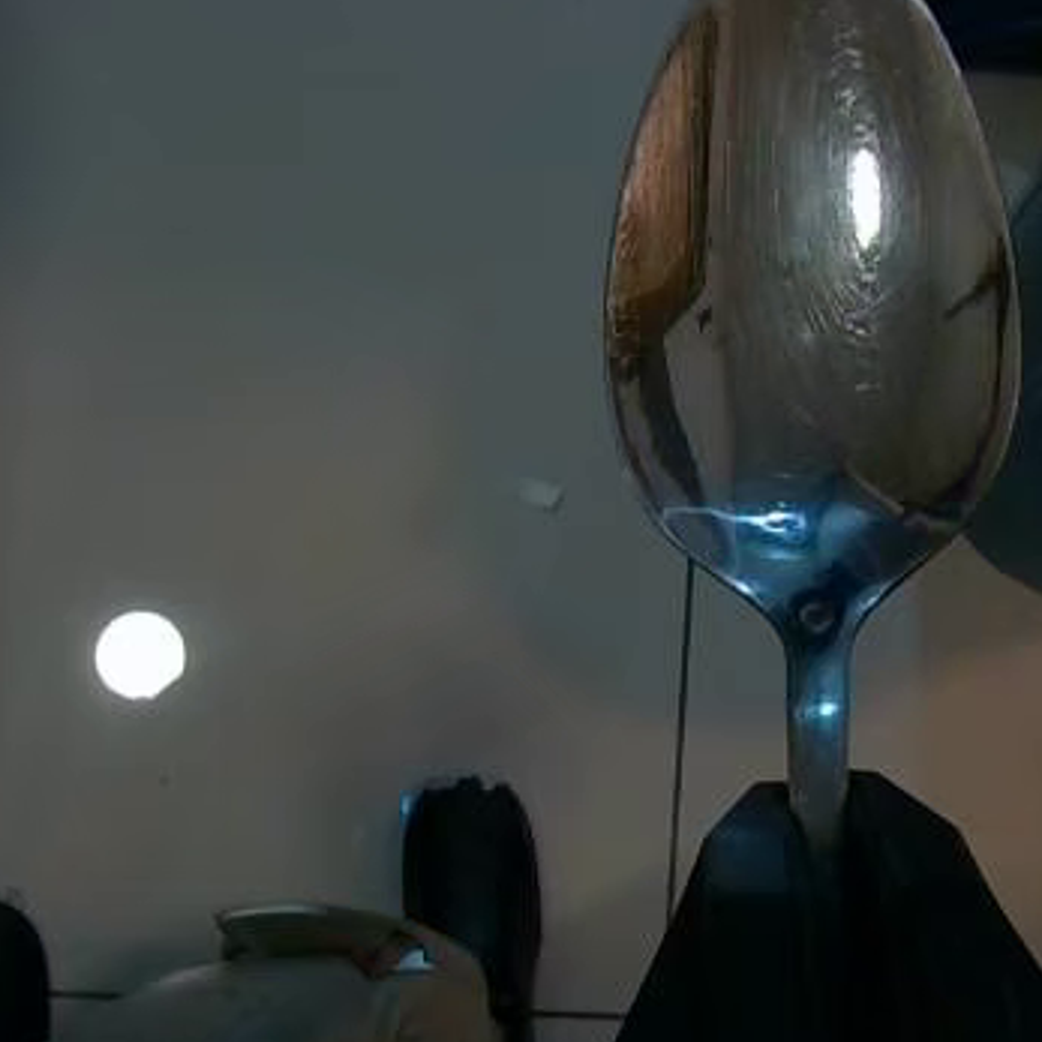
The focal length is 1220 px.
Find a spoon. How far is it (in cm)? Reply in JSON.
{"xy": [815, 271], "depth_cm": 11.7}
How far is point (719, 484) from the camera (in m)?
0.12
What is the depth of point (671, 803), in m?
0.63
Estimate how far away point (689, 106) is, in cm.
12.0
